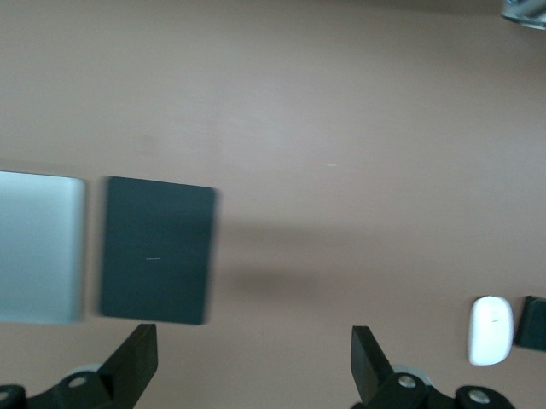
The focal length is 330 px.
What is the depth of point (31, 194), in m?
0.45
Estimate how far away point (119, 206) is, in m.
0.46
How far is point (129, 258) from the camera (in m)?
0.47
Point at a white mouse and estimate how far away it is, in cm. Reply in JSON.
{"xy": [491, 321], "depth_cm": 50.5}
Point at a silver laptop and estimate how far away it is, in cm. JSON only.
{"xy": [40, 204], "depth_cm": 44.8}
